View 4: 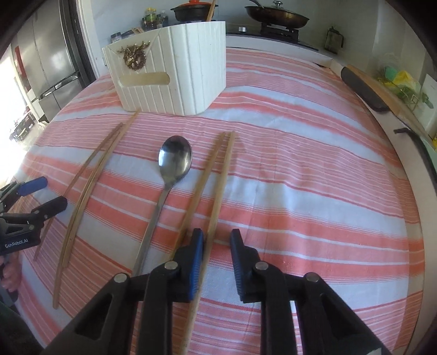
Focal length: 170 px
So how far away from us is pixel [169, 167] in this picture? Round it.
approx. 6 in

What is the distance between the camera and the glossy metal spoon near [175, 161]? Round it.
approx. 6 in

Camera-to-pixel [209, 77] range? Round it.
approx. 7 in

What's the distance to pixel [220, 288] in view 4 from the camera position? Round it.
approx. 4 in

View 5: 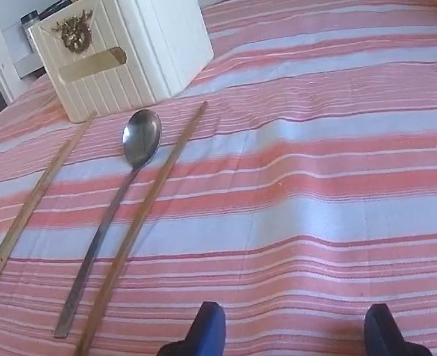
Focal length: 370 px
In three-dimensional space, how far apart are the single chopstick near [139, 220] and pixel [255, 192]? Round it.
approx. 3 in

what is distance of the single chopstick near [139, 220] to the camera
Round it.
approx. 8 in

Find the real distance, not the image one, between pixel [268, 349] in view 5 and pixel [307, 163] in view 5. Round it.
approx. 4 in

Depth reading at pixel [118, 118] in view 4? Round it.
approx. 9 in

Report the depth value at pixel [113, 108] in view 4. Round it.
approx. 10 in

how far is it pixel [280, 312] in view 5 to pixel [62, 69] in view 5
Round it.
approx. 14 in

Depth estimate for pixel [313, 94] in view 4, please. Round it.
approx. 10 in

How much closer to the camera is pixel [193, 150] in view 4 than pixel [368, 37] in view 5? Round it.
6 in

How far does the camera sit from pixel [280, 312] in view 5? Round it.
approx. 5 in

